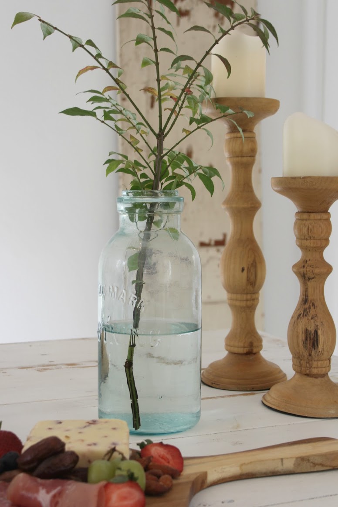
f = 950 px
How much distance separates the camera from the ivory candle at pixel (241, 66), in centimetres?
It's about 116.1cm away.
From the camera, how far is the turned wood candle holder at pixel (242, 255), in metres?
Looks like 1.171m.
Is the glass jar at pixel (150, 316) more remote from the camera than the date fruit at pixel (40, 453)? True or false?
True.
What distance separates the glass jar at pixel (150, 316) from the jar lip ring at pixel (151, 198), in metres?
Roughly 0.124m in a straight line.
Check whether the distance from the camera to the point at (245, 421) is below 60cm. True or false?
False.
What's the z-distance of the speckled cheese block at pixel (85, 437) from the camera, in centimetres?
The speckled cheese block at pixel (85, 437) sits about 85.4cm away.
